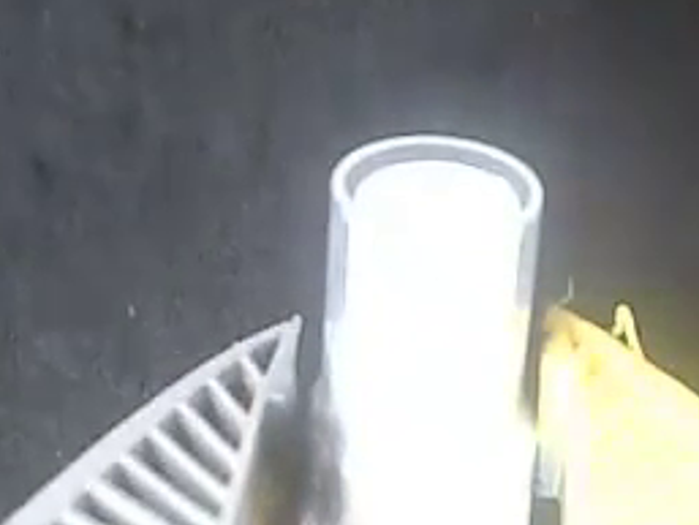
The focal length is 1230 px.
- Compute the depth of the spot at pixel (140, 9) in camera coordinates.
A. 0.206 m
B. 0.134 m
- A
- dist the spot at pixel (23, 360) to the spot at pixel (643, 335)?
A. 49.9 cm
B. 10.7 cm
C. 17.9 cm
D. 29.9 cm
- B
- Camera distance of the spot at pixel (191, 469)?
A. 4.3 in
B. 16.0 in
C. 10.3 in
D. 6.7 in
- A
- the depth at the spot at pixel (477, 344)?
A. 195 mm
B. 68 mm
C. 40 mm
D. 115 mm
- D
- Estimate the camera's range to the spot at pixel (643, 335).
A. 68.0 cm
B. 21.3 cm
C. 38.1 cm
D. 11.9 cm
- B
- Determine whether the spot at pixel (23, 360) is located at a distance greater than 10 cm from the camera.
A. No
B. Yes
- B
